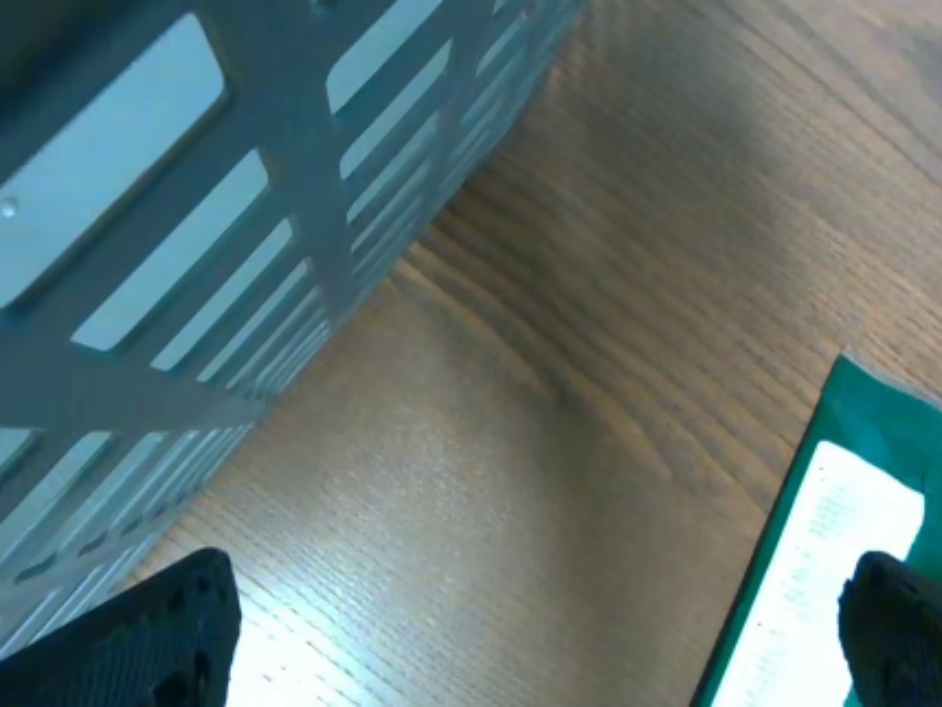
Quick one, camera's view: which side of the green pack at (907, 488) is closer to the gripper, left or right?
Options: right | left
left
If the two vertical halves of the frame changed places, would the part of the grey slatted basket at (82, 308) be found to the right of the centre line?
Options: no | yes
yes
